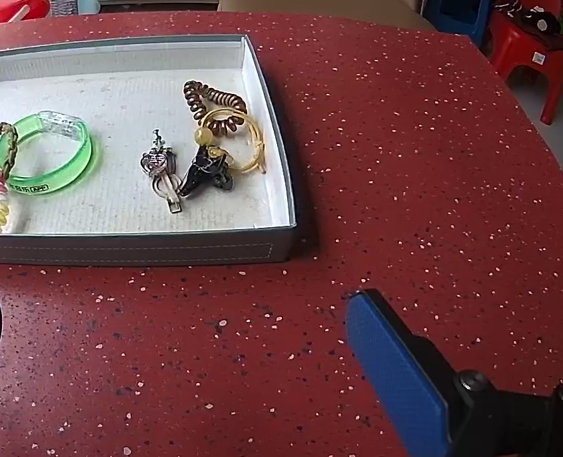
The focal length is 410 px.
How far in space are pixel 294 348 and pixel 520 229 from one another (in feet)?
0.71

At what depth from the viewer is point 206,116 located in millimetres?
286

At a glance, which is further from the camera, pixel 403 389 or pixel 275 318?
pixel 275 318

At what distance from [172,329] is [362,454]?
123mm

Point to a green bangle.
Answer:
(66, 155)

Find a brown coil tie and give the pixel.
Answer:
(217, 104)

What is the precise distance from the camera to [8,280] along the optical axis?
204 millimetres

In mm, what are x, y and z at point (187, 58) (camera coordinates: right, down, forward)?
(-80, -153, 340)

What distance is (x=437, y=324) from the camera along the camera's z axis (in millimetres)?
238

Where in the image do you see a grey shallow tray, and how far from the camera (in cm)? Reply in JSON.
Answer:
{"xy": [77, 249], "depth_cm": 20.3}

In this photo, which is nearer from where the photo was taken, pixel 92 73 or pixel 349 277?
pixel 349 277

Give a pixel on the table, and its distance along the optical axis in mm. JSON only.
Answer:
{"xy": [417, 155], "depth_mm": 326}

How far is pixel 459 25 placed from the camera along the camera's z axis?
1.50 meters

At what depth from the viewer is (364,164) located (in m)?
0.31

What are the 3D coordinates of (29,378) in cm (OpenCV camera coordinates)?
(-12.5, 8.4, 17.6)

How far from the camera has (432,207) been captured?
0.965 feet

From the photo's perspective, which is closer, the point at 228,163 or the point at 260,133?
the point at 228,163

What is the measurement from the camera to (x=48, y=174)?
0.771ft

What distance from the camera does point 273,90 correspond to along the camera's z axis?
349mm

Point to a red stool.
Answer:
[526,50]

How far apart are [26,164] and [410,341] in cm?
27.8

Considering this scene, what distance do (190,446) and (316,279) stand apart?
4.65 inches
